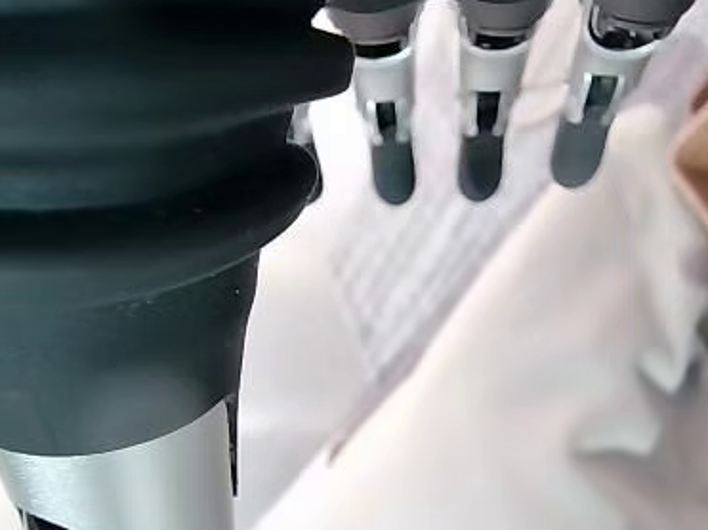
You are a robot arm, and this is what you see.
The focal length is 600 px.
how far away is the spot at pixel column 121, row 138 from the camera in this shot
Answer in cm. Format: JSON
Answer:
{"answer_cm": 5}
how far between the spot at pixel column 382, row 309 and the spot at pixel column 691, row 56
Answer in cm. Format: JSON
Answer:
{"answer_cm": 72}
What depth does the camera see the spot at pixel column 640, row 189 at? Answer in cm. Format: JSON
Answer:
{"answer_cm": 52}
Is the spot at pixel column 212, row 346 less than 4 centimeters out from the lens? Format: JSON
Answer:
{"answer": false}
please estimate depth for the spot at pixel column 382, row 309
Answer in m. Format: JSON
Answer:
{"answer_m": 1.28}
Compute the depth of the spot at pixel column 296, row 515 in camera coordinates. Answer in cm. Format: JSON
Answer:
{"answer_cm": 61}
